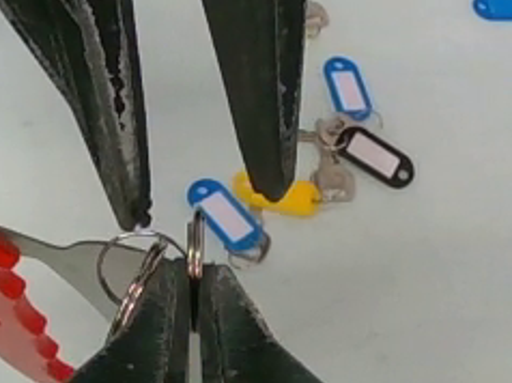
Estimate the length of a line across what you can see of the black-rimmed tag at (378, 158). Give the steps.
True size ~ 5.0 cm
Edges: (340, 134), (413, 180)
Apparent size = sqrt((413 - 340)**2 + (180 - 134)**2) = 86 px
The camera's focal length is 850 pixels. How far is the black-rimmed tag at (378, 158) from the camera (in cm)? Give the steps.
Depth = focal length * true size / apparent size = 850 * 5.0 / 86 = 49.4 cm
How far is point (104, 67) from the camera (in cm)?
14.5
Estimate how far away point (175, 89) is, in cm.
49.3
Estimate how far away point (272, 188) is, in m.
0.17
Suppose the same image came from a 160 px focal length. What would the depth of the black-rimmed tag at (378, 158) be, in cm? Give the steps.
Depth = focal length * true size / apparent size = 160 * 5.0 / 86 = 9.3 cm
